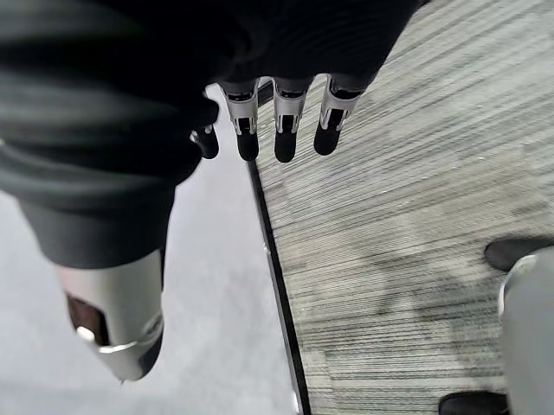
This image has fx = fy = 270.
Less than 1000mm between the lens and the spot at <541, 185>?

yes

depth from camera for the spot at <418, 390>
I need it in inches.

21.6

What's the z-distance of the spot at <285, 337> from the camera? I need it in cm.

63.9

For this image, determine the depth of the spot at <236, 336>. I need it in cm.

50.6

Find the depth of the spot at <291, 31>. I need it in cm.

7.3

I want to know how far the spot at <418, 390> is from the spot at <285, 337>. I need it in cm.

28.4

